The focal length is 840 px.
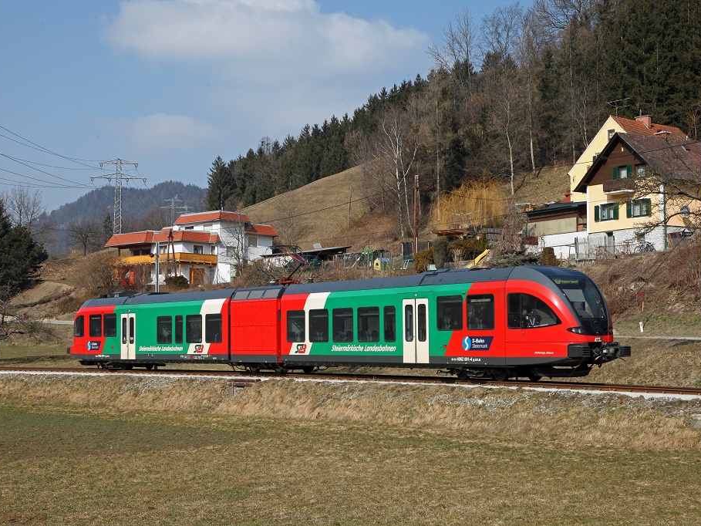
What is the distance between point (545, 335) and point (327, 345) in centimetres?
805

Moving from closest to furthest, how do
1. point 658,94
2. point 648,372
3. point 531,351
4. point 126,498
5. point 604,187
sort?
point 126,498
point 531,351
point 648,372
point 604,187
point 658,94

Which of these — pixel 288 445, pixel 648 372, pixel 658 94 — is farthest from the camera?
pixel 658 94

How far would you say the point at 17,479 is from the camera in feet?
46.4

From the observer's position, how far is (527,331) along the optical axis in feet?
69.1

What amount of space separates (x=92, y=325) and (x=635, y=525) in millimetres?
29961

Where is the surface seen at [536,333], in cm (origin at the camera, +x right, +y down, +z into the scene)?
(463, 176, 2089)

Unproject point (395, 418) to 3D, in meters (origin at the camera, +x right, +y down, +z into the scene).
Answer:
(1.11, 3.79, 20.44)

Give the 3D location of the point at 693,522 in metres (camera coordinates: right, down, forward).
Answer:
(4.22, 3.19, 10.33)

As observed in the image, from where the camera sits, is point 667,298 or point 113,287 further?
point 113,287

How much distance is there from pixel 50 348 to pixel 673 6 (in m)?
62.8

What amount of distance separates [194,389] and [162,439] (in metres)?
7.39

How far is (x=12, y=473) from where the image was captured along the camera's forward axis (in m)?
14.8

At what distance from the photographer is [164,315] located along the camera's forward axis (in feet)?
106

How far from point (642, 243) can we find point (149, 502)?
43.7 metres

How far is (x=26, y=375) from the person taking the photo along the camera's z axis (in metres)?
33.0

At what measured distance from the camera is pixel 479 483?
12.9 meters

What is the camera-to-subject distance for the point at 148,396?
27010mm

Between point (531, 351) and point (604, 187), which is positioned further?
point (604, 187)

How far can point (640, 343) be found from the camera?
3329 centimetres

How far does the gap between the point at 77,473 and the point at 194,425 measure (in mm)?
6798

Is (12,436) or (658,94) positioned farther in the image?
(658,94)

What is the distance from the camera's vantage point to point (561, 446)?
638 inches
